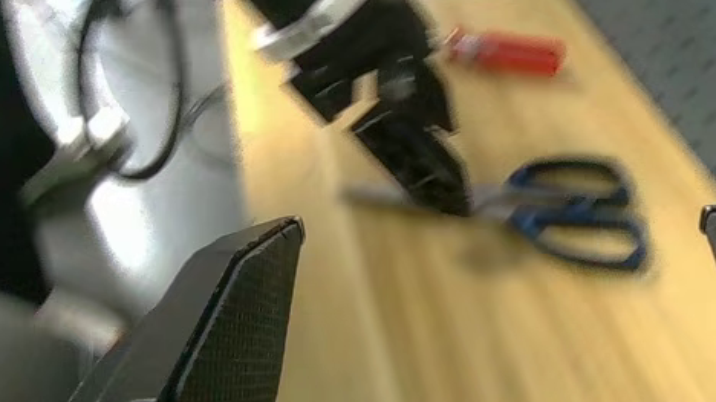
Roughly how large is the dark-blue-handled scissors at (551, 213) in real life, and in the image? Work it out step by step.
Physical size: about 9.5 cm
Edge pixels: (471, 213), (631, 213)
Size in the image = 631 - 471 = 160 px
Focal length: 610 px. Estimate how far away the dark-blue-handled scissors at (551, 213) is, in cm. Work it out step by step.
Depth = focal length * physical size / size in the image = 610 * 9.5 / 160 = 36.2 cm
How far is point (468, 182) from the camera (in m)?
0.358
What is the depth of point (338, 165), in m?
0.351
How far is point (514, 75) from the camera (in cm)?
43.5
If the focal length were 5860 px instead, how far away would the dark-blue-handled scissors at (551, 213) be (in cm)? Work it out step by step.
Depth = focal length * physical size / size in the image = 5860 * 9.5 / 160 = 347.9 cm
